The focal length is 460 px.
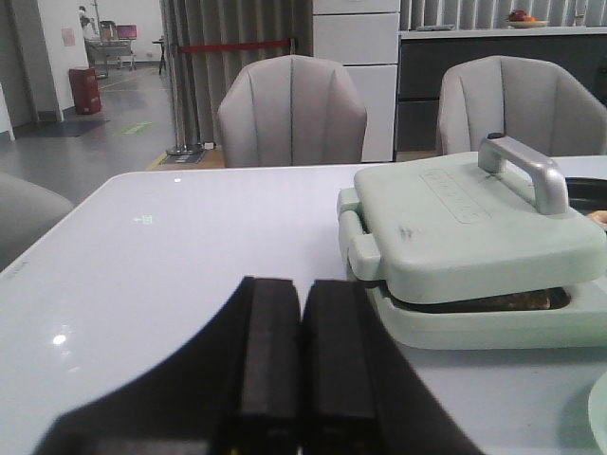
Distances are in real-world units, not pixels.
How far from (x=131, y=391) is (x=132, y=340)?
15.55 inches

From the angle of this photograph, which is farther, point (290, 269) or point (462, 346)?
point (290, 269)

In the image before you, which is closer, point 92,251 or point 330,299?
point 330,299

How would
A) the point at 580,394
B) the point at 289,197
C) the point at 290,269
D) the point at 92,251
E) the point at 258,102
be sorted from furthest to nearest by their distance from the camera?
the point at 258,102
the point at 289,197
the point at 92,251
the point at 290,269
the point at 580,394

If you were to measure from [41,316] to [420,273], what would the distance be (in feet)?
1.24

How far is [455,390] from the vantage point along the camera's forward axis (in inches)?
14.07

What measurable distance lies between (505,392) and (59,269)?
0.49 metres

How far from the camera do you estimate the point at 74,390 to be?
1.223ft

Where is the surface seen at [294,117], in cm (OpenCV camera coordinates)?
(-3.4, -31.3, 162.4)

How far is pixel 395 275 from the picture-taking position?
354mm

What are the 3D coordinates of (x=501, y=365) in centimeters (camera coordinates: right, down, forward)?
(16.0, 12.9, 38.1)

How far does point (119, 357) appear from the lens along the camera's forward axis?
40.8cm

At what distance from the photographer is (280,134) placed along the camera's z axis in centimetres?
162.7

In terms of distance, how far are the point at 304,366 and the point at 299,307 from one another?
0.063 feet

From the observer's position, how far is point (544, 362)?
0.38 meters

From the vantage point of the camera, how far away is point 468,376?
0.37 metres

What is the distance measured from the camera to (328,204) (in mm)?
739

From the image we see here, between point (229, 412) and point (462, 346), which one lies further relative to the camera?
point (462, 346)

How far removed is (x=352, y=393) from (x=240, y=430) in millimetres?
18

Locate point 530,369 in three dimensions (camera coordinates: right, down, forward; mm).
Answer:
(182, 131, 376)

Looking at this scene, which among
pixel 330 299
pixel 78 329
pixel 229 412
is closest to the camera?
pixel 229 412

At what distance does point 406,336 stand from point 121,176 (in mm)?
720

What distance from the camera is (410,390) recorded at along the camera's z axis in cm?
7.6
